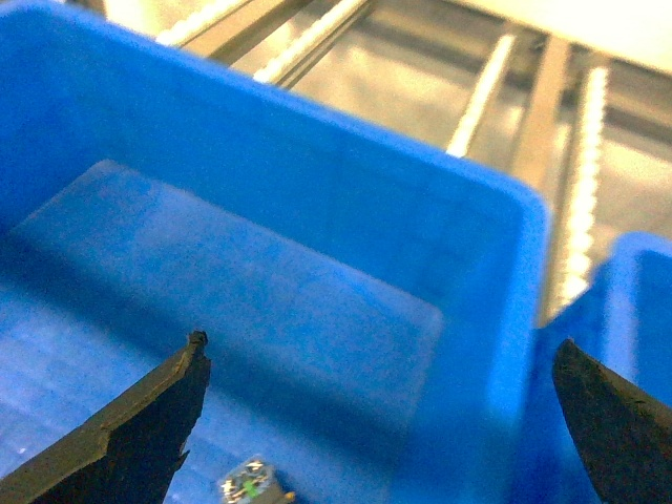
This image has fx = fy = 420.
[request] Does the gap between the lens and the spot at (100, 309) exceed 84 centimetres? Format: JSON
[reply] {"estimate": false}
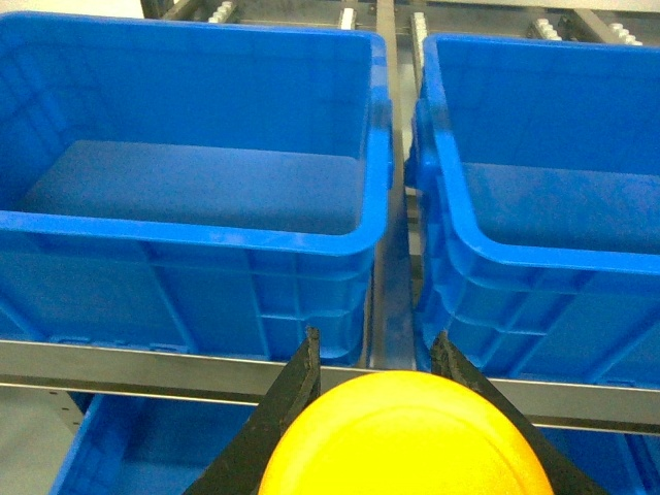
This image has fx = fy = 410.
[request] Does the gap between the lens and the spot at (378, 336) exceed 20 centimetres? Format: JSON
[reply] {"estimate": true}
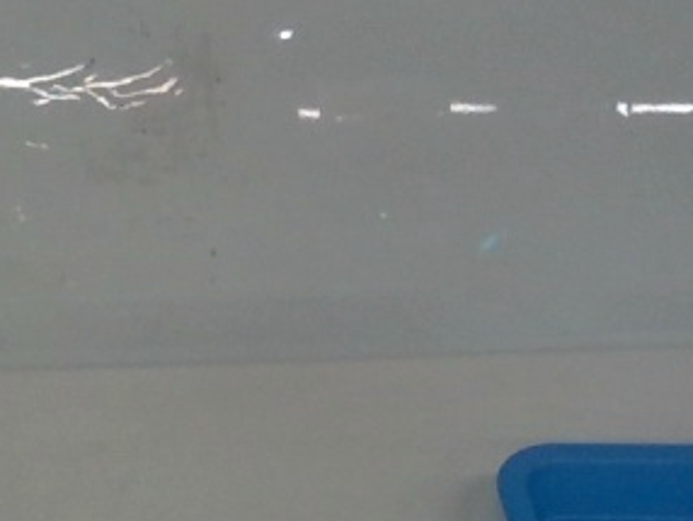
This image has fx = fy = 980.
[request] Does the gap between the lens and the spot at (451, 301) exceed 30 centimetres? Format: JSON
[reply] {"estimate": true}
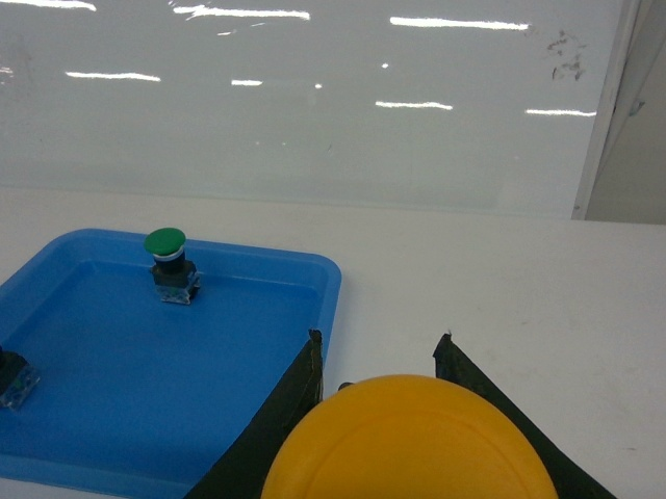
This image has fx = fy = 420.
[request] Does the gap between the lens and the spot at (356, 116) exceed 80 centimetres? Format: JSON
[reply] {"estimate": false}
